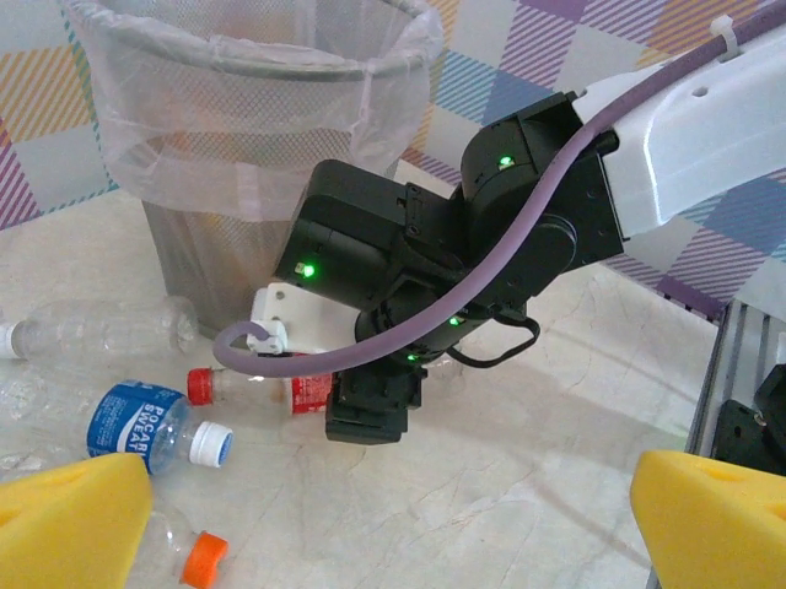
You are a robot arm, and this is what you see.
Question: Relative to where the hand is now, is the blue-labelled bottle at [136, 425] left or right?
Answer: I'd say left.

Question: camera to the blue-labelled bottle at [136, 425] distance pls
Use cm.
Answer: Estimated at 33 centimeters.

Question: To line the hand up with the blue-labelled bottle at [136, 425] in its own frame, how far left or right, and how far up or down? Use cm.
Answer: The gripper should go 17 centimeters to the left and 15 centimeters down.

